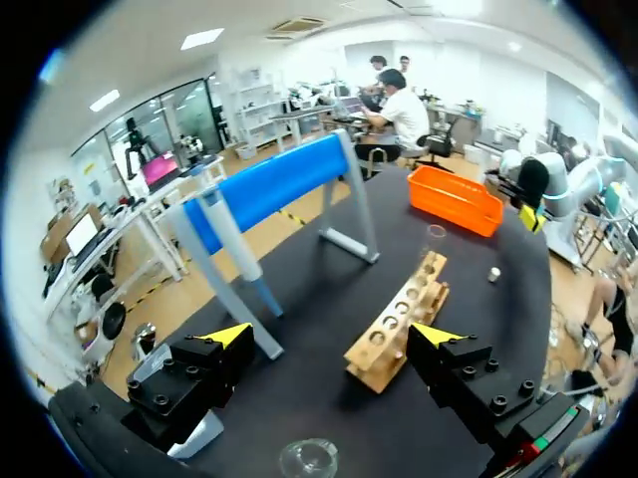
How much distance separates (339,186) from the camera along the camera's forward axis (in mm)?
2276

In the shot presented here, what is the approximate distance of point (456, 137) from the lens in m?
2.957

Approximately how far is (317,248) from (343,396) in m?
0.340

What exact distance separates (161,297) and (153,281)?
0.331 m

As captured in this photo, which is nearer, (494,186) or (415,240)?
(415,240)

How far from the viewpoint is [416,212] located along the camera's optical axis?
0.577 meters

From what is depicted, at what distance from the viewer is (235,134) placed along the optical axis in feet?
12.721

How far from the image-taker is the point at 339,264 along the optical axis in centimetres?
47.0

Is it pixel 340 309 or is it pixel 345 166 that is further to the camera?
pixel 340 309

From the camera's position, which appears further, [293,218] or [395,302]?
[293,218]

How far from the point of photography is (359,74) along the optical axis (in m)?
3.468

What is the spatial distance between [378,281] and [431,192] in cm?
29.9

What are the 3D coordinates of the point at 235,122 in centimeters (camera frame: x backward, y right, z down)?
(-363.3, -201.5, -272.3)

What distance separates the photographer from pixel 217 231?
0.205m

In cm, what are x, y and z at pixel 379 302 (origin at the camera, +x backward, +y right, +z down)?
(-39.0, 9.5, 10.1)

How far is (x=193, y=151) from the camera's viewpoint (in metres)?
1.373

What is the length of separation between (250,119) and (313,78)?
2.295 meters
